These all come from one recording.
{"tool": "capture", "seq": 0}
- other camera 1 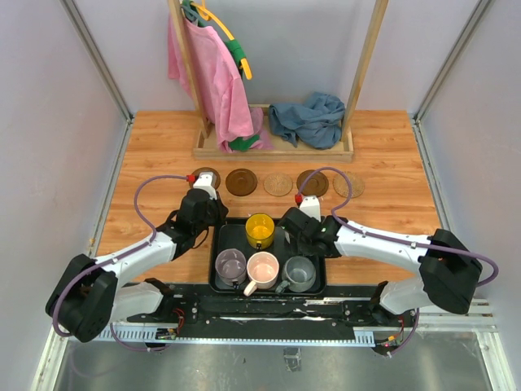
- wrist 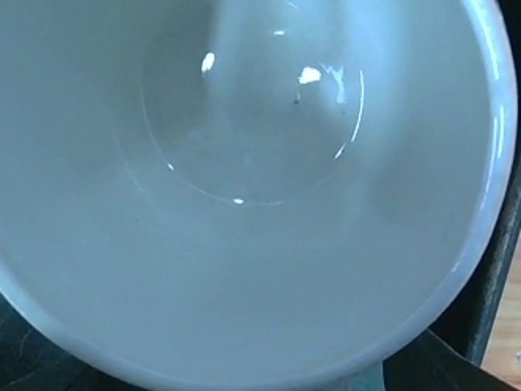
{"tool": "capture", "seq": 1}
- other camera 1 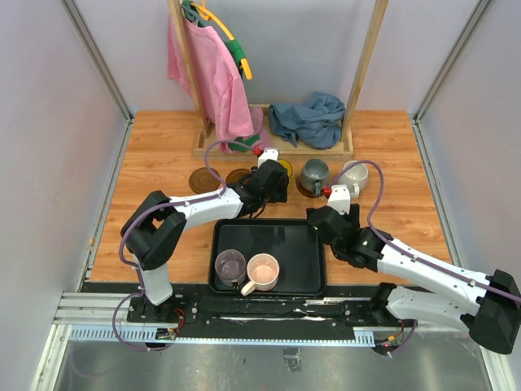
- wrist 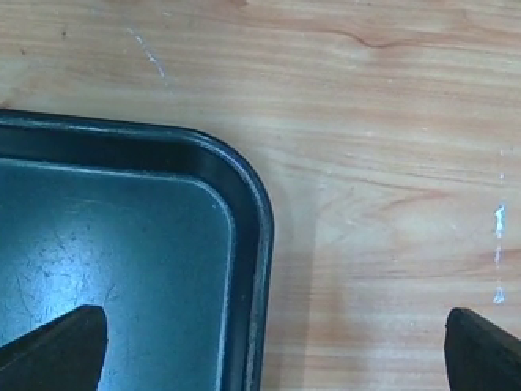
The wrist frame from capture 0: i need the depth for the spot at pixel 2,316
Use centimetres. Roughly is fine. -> 19 cm or so.
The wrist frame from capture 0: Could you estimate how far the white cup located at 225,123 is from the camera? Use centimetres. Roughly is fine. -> It's roughly 14 cm from the lens.
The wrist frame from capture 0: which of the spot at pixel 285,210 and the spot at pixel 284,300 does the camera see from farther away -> the spot at pixel 285,210
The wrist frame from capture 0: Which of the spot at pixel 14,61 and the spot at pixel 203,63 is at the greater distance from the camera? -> I'd go with the spot at pixel 203,63.
